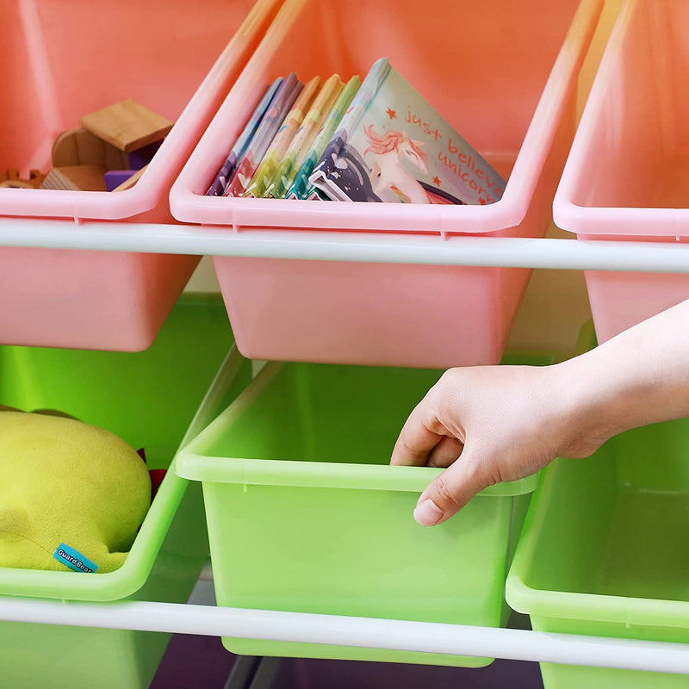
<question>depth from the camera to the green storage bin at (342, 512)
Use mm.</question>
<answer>about 981 mm</answer>
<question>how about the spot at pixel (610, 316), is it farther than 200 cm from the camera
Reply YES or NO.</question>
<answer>NO</answer>
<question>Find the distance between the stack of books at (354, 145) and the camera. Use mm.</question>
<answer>about 983 mm</answer>
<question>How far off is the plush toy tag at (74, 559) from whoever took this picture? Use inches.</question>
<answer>about 39.8 in</answer>
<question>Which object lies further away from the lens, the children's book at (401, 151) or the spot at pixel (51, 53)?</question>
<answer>the spot at pixel (51, 53)</answer>
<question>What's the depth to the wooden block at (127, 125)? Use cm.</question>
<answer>about 115.2 cm</answer>
